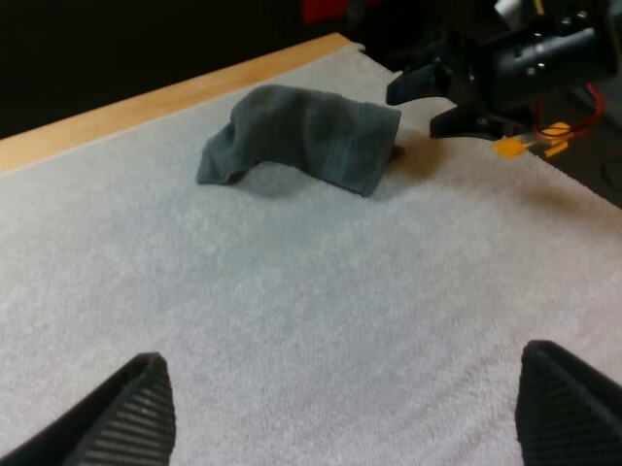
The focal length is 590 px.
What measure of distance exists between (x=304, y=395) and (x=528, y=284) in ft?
0.83

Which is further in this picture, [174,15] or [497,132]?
[174,15]

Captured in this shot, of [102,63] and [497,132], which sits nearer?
[497,132]

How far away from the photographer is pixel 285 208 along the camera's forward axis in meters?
0.61

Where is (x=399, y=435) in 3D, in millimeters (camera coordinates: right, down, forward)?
(58, 146, 452)

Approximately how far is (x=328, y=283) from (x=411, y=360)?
104mm

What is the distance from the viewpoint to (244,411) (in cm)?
45.1

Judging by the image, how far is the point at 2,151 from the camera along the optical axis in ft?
2.02

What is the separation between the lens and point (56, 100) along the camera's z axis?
0.80 metres

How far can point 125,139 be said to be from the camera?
0.65 meters

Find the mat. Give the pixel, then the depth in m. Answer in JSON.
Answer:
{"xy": [293, 310], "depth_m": 0.521}

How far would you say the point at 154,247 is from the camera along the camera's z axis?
0.55 m

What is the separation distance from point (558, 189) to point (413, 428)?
1.205 feet

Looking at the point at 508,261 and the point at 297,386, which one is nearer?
the point at 297,386

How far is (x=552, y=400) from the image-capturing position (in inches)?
3.52

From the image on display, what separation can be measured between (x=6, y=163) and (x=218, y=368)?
326mm

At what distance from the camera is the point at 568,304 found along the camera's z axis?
0.56 meters

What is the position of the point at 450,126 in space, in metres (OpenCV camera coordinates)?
(0.124, -0.115, 0.582)
